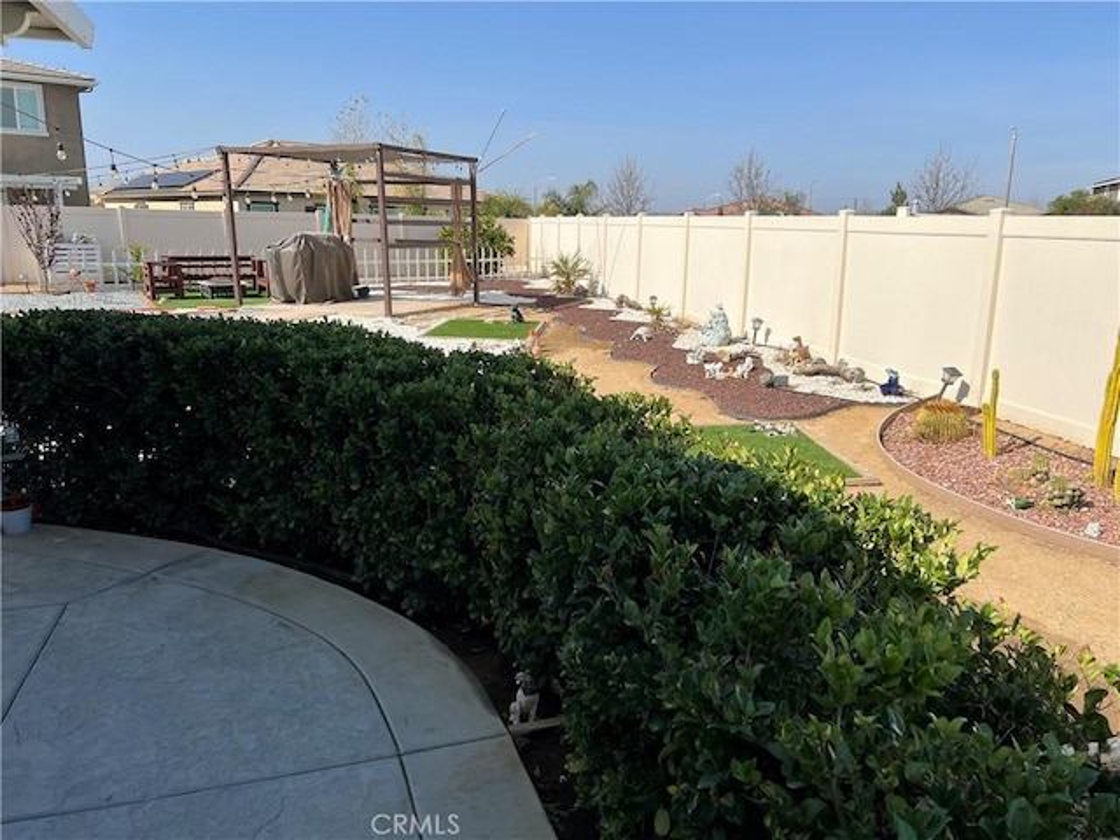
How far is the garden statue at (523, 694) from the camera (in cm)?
298.2
